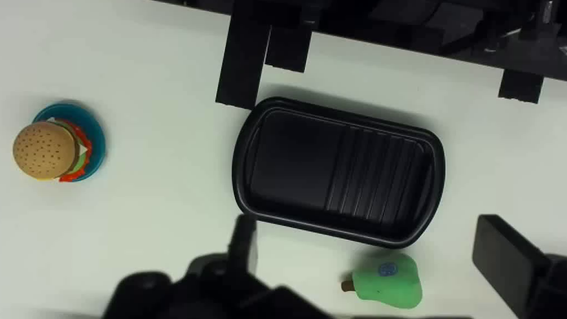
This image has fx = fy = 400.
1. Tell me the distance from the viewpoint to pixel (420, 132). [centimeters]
49.8
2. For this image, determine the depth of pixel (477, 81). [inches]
20.0
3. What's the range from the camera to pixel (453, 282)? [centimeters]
54.0
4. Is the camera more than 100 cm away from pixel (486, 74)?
nope
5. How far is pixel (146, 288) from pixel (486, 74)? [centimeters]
51.5
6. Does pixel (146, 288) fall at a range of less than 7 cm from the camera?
nope
